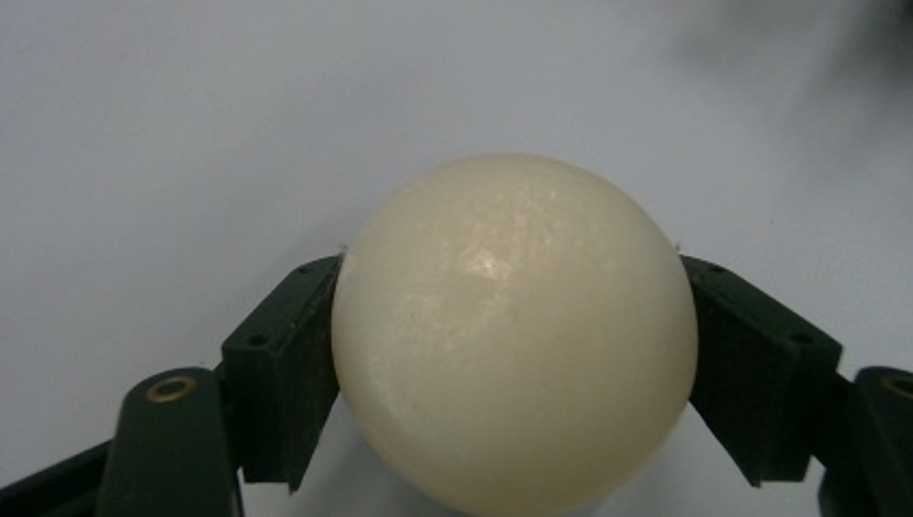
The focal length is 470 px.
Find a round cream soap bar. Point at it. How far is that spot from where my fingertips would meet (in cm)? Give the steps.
Where the fingertips would meet: pixel (496, 289), depth ≈ 11.4 cm
Round cream soap bar: pixel (515, 328), depth ≈ 6.6 cm
Ahead = object depth - fingertip depth = 6.6 - 11.4 = -4.8 cm
Right of the fingertips ≈ -0.1 cm
Down from the fingertips ≈ 0.2 cm
Distance = √(ahead² + right² + down²) = √((-4.8)² + (-0.1)² + 0.2²) = 4.8 cm
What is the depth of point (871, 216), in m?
0.150
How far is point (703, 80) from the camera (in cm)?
17.0
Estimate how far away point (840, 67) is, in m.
0.176
